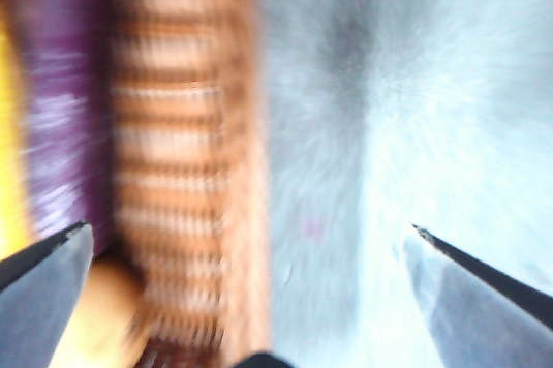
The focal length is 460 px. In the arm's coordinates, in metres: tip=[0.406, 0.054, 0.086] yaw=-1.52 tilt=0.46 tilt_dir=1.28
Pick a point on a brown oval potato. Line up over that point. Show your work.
Brown oval potato: at (106, 332)
Spot straight below the gripper: (329, 169)
Error right in the picture ≈ 0.015 m (measured parallel to the ground, though from here the point appears left of the landing spot)
Error up in the picture ≈ 0.020 m (measured parallel to the ground, though from here the point appears below the landing spot)
Picture right, in the arm's axes = (cos(yaw), sin(yaw)) = (cos(-1.52), sin(-1.52)) = (0.051, -0.999)
Picture up, in the arm's axes = (-sin(yaw), cos(yaw)) = (0.999, 0.051)
Move = error right × picture right + error up × picture up = 0.015 × (0.051, -0.999) + 0.020 × (0.999, 0.051) = (0.021, -0.014) m
Goal = tip + move = (0.406, 0.054) + (0.021, -0.014) = (0.427, 0.040) m
Distance to move = √(0.021² + (-0.014)²) = 0.025 m
Lined up already (within 0.02 m)? 0.025 ≥ 0.02, so no
